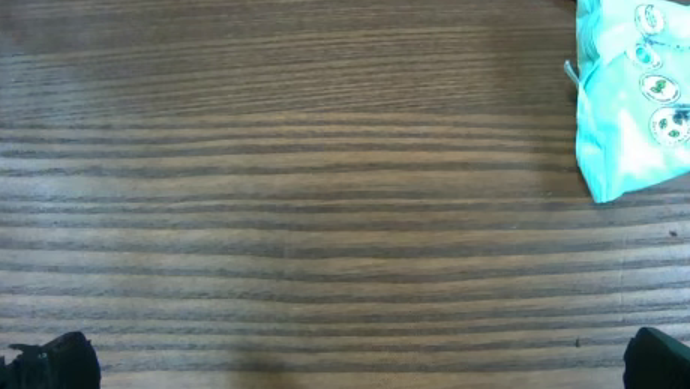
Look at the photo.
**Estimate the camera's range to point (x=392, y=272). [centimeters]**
Approximately 17.2 cm

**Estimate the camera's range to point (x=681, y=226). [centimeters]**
Approximately 18.0 cm

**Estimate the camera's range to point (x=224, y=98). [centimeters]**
Approximately 18.5 cm

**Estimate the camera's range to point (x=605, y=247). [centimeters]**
Approximately 17.7 cm

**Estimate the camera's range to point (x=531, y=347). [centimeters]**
Approximately 16.7 cm

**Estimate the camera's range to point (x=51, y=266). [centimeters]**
Approximately 16.8 cm

